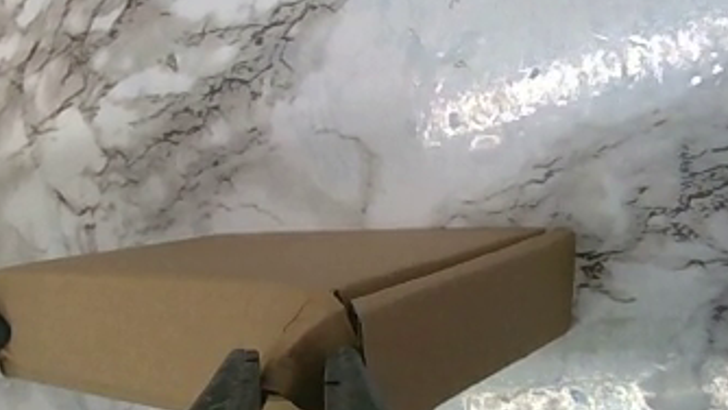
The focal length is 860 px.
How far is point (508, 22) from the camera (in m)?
0.207
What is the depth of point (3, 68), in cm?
35.8
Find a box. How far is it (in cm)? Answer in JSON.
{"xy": [441, 308], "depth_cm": 16.4}
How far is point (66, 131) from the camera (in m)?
0.336
